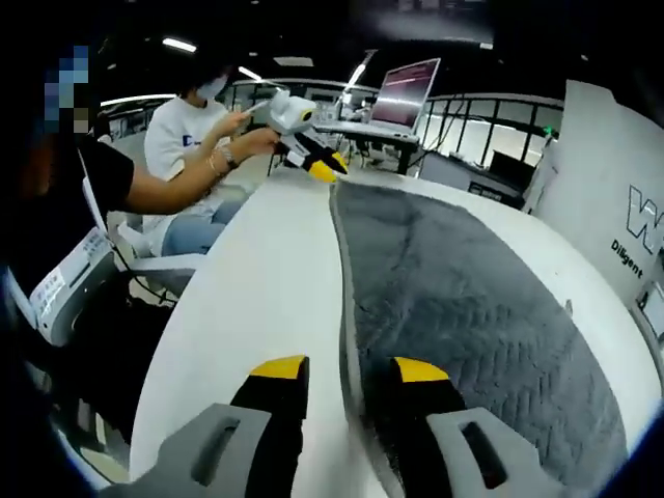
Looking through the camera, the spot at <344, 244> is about 244 millimeters away.
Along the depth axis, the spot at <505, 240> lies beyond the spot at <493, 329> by 214 millimeters.
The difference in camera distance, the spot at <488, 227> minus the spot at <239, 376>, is 302 millimeters.
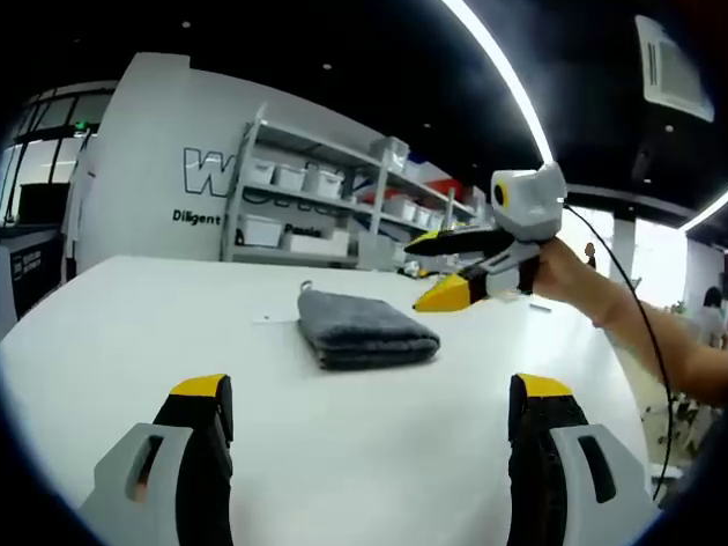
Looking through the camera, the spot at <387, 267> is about 2581 millimeters away.
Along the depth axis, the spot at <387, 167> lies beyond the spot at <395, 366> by 2347 millimeters.
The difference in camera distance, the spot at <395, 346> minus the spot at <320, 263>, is -2689 millimeters.
